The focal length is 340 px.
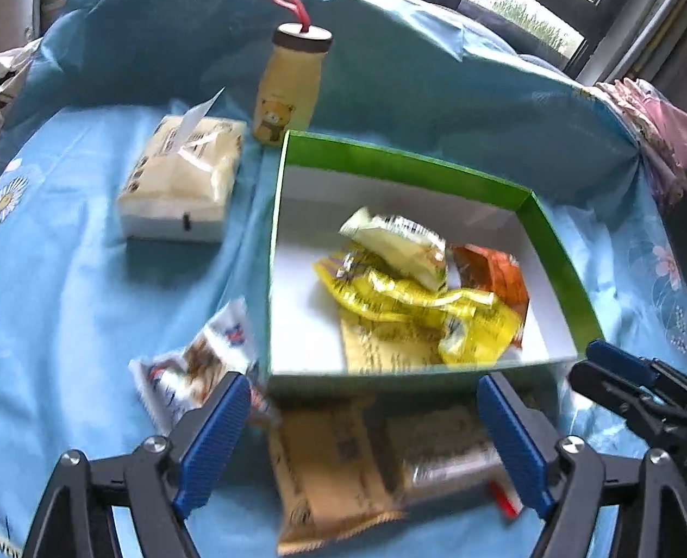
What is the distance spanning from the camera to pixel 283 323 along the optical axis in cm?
23.5

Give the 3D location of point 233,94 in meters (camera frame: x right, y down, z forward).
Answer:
(-0.145, -0.237, 0.366)

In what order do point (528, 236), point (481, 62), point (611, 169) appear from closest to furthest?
point (528, 236)
point (481, 62)
point (611, 169)

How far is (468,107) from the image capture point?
1.416 feet

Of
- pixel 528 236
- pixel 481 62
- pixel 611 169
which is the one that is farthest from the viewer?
pixel 611 169

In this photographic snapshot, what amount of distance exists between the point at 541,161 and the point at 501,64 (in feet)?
0.588

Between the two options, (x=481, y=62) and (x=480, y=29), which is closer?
(x=481, y=62)

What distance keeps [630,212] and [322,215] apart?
2.209 feet

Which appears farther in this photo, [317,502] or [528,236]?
[528,236]

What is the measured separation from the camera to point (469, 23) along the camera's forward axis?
17.06 inches

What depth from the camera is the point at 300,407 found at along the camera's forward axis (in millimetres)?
177

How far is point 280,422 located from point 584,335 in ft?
0.865

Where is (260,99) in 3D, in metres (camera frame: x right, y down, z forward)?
(-0.096, -0.199, 0.324)

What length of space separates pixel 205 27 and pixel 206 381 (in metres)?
0.452

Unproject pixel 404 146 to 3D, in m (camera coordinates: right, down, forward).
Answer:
(0.079, -0.178, 0.418)

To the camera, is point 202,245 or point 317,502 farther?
point 202,245

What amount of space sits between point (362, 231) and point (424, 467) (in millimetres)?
176

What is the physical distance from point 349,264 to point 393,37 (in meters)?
0.350

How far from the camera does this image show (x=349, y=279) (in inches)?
10.31

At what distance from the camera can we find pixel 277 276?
0.257 meters

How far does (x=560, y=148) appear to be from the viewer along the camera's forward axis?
0.470 m

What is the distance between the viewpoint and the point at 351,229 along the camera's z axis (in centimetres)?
25.6

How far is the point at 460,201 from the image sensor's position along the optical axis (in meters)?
0.331
